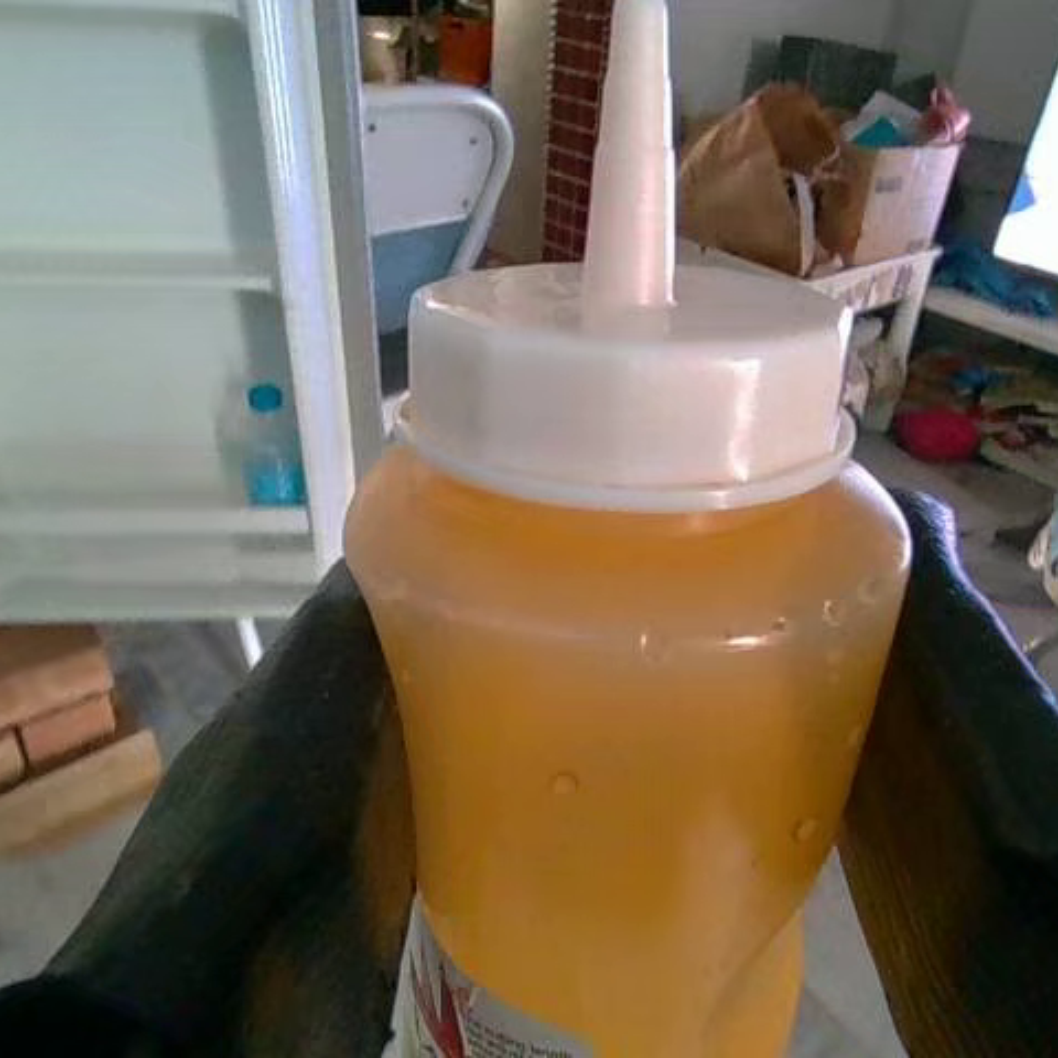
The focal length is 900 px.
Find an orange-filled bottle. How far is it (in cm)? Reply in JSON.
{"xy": [629, 560], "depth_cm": 6.3}
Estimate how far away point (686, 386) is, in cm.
5.8
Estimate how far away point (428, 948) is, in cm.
8.8
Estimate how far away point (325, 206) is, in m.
0.665
